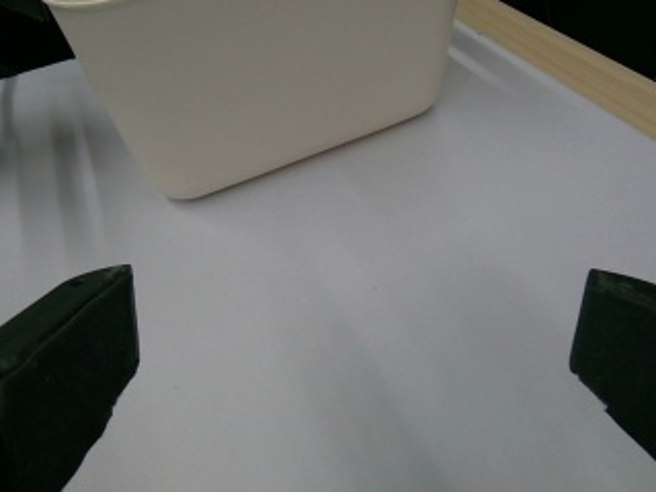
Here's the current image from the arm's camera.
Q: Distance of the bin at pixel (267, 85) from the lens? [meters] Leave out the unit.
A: 0.273
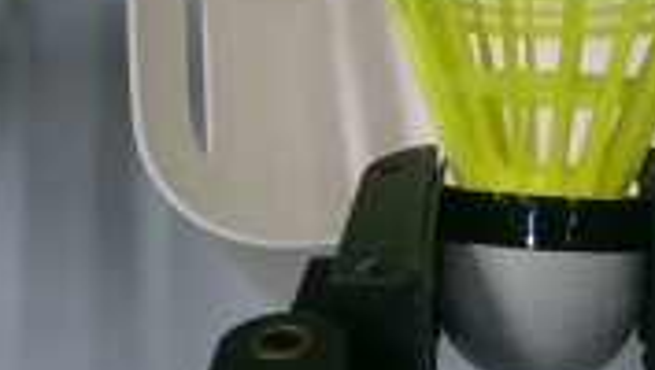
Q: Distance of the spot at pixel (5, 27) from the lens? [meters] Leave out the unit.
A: 0.379
